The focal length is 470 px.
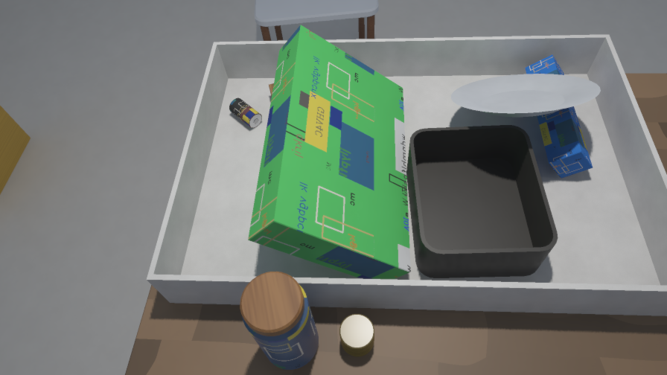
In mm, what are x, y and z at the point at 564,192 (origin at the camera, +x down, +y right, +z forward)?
(7, 313, 641)

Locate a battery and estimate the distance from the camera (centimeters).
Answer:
[245,112], 72.6 centimeters

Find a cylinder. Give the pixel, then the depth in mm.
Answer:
(356, 335), 520 mm

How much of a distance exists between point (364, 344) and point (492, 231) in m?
0.227

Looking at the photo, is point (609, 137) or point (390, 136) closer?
point (390, 136)

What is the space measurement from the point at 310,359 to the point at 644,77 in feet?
2.209

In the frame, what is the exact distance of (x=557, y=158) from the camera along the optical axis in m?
0.619

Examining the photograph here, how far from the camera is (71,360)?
1494 mm

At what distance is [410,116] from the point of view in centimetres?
73.3

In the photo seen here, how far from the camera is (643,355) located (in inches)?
20.61

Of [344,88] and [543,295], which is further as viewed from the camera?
[344,88]

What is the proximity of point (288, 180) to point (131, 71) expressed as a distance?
2029 millimetres

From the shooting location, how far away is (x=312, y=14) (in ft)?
5.390

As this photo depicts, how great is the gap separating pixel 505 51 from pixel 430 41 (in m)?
0.118

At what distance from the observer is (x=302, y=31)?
2.034 feet

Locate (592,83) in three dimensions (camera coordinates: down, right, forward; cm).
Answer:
(-13.6, 33.8, 61.9)

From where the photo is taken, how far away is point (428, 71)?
2.530 ft

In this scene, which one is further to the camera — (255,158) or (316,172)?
(255,158)

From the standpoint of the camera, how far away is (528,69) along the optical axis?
0.719 meters

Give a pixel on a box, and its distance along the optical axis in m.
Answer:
(561,130), 0.634 m
